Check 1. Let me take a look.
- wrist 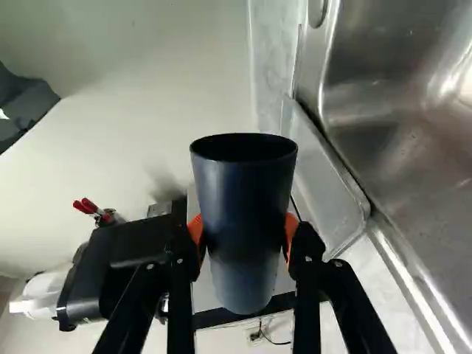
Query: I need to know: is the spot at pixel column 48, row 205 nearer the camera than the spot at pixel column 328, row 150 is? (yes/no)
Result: no
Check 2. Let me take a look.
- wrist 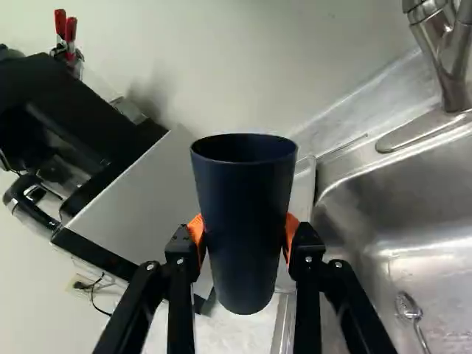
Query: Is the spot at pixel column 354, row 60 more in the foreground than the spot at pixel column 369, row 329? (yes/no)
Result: no
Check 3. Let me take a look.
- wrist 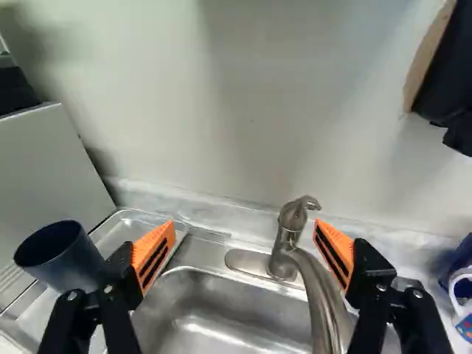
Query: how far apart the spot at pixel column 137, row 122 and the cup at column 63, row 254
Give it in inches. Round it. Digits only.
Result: 12
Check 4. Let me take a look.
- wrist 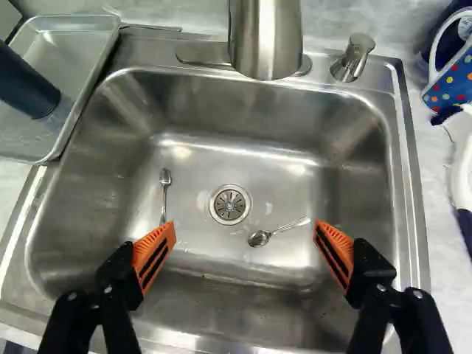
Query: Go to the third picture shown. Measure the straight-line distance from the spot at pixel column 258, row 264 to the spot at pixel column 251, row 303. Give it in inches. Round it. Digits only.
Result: 4
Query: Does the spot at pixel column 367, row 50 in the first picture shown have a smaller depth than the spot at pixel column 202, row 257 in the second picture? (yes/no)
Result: no
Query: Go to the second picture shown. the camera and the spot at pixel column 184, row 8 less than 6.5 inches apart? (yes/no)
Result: no
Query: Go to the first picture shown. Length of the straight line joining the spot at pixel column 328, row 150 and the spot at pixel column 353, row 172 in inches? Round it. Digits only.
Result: 2
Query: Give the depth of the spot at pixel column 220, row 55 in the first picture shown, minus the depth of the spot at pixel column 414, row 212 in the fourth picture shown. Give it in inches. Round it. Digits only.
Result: 5
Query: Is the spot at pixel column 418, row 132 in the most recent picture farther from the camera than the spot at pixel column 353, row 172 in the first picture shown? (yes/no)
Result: yes
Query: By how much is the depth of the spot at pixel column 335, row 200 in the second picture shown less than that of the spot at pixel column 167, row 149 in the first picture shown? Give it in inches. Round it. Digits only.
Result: 6
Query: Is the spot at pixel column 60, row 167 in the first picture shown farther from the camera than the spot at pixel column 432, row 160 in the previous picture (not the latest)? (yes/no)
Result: yes
